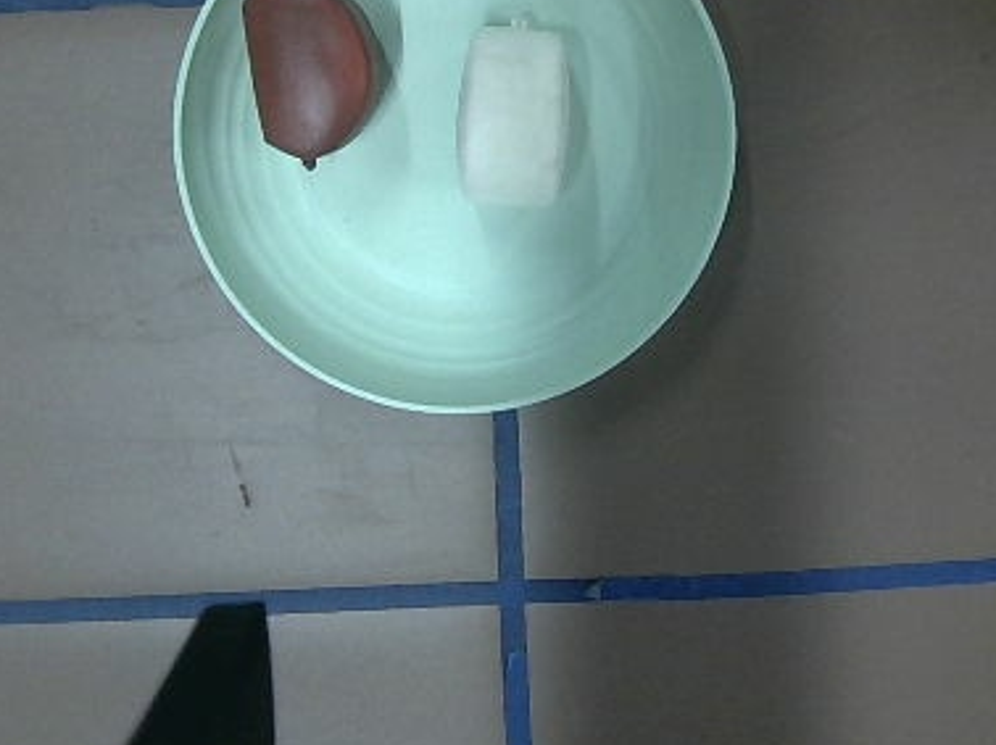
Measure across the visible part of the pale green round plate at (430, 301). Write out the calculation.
Physical size ≈ 19.9 cm
Edges: (175, 134), (733, 134)
Apparent size = 733 - 175 = 558 px
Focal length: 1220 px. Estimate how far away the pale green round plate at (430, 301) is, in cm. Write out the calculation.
Depth = focal length · physical size / apparent size = 1220 · 19.9 / 558 = 43.5 cm
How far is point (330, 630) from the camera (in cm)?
48.7
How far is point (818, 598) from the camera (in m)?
0.486
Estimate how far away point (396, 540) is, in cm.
48.3
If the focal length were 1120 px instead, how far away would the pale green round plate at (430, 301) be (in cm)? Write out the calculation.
Depth = focal length · physical size / apparent size = 1120 · 19.9 / 558 = 39.9 cm
